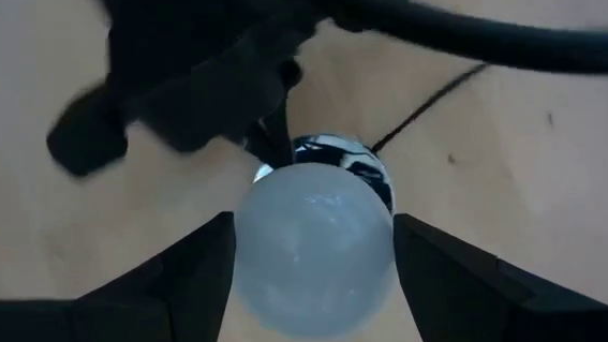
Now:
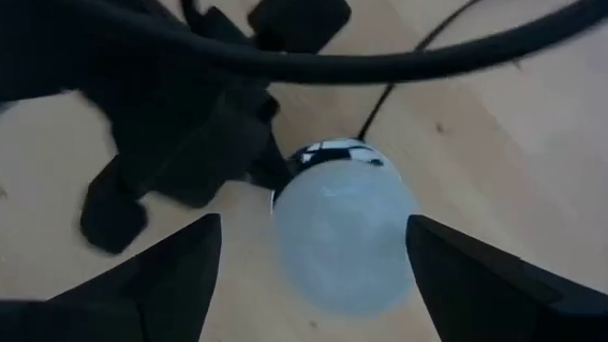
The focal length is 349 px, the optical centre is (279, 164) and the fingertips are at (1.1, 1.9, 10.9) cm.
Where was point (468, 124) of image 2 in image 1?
[482, 165]
